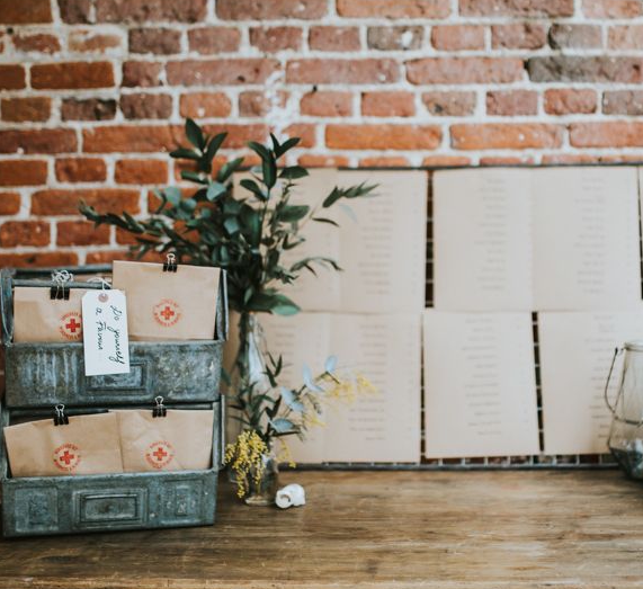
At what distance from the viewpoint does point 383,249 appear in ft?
6.08

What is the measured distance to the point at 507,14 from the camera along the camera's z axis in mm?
1865

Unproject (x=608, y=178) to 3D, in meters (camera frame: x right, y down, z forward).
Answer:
(0.77, -0.31, 1.87)

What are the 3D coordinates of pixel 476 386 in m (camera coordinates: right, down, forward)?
(0.41, 0.24, 1.83)

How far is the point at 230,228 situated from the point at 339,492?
0.66 metres

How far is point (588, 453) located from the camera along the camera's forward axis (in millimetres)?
1833

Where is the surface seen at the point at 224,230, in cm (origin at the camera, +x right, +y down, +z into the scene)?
(-23, -15, 160)

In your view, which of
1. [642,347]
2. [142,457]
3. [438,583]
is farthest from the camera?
[642,347]

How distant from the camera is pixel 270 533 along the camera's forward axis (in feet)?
4.40

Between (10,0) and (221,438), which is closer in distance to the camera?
(221,438)

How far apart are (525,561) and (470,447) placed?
2.04 feet

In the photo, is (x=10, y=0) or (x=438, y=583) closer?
(x=438, y=583)

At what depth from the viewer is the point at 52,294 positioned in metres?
1.32

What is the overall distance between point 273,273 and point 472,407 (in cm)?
66

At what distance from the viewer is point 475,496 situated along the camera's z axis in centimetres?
157

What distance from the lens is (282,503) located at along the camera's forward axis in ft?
4.82

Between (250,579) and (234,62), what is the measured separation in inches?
52.1

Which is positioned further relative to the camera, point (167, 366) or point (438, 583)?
point (167, 366)

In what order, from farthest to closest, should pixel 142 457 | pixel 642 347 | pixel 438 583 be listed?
pixel 642 347 → pixel 142 457 → pixel 438 583

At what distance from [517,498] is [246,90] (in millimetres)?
1238

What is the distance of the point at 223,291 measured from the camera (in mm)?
1429

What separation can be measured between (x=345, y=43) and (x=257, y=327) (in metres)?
0.81

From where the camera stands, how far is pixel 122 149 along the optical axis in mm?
1874
